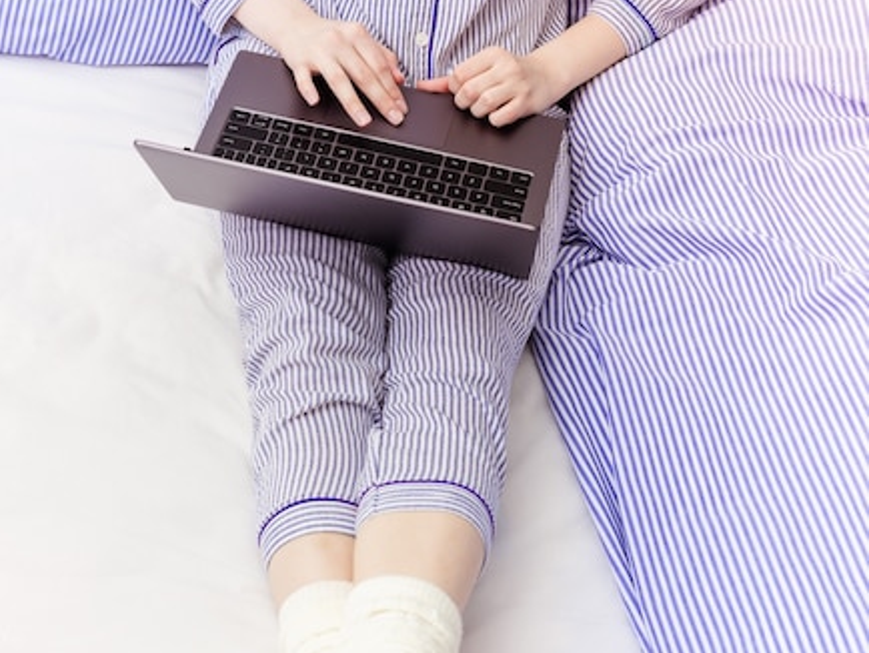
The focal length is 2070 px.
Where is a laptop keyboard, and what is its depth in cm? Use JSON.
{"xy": [373, 165], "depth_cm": 184.4}
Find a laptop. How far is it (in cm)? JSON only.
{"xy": [367, 169], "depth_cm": 183.9}
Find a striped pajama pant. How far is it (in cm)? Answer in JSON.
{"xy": [375, 375], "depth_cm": 181.4}
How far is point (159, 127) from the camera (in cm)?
212.9
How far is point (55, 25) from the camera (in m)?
2.182
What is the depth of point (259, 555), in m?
1.736
